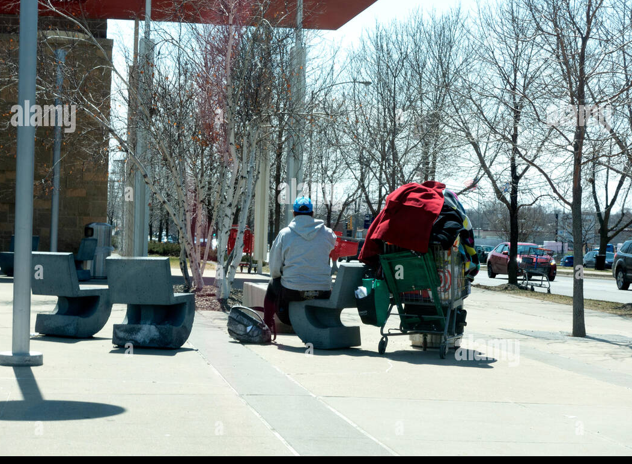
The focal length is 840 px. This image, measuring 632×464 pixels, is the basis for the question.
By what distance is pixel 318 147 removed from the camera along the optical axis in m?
35.0

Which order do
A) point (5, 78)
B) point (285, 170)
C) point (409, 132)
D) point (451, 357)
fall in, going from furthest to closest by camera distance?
point (285, 170) → point (409, 132) → point (5, 78) → point (451, 357)

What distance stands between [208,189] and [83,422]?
1616cm

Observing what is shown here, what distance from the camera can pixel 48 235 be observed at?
1152 inches

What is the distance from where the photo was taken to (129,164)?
18.6 metres

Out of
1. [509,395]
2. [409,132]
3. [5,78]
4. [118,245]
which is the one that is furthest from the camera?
[118,245]

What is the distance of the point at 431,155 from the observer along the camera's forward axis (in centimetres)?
2669

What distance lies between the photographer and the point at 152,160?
20110mm

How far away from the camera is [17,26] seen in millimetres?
27403

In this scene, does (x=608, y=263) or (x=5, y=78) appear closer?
(x=5, y=78)

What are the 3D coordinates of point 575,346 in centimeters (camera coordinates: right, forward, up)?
(368, 1191, -163)

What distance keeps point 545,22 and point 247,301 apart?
673cm

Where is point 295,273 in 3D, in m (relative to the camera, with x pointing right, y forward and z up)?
(-0.26, 10.44, -0.52)

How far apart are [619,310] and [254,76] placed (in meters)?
10.2

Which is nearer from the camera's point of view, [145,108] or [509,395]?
[509,395]

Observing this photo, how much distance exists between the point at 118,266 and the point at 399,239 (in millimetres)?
3305

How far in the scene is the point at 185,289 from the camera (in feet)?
55.9

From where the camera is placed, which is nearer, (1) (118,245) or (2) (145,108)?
(2) (145,108)

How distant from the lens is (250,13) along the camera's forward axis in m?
15.7

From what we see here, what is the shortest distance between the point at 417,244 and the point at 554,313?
938 cm

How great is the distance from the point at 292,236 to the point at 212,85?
6298 mm

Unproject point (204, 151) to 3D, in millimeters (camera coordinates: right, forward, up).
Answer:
(-2375, 17778, 1715)

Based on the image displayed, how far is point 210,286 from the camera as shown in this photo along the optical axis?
1745 centimetres
